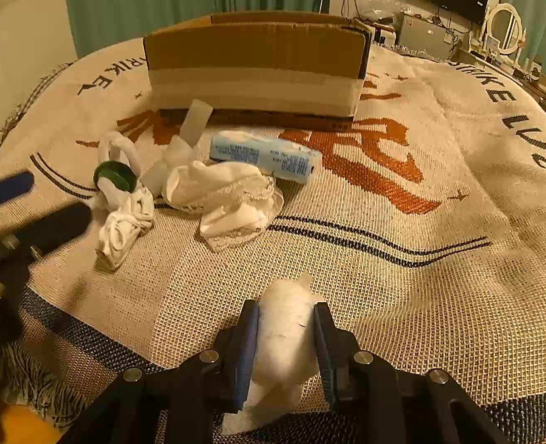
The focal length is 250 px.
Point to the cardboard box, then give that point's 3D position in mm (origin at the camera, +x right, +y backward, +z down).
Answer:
(257, 68), at (-15, -194, -135)

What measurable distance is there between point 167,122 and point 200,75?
80mm

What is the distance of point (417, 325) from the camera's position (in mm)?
99

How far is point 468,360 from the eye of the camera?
69mm

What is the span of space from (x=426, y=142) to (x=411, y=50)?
0.526 m

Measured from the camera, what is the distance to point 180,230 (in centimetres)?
16.4

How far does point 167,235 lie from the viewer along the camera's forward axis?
0.530 ft

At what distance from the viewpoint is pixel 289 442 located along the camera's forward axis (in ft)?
0.260

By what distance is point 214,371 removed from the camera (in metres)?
0.071

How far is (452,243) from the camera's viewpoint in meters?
0.143

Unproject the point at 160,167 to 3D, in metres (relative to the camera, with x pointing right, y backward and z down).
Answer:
(-0.091, -0.190, -0.045)

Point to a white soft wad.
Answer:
(284, 337)

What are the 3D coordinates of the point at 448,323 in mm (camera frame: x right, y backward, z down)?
(81, -90, 45)

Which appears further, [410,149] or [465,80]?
[465,80]

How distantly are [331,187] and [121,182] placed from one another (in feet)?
0.537

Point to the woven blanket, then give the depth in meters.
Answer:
(430,254), 0.146 meters

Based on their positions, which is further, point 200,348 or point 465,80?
point 465,80

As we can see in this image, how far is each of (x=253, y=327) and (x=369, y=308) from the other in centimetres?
6.9

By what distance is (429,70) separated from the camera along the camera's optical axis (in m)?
0.353
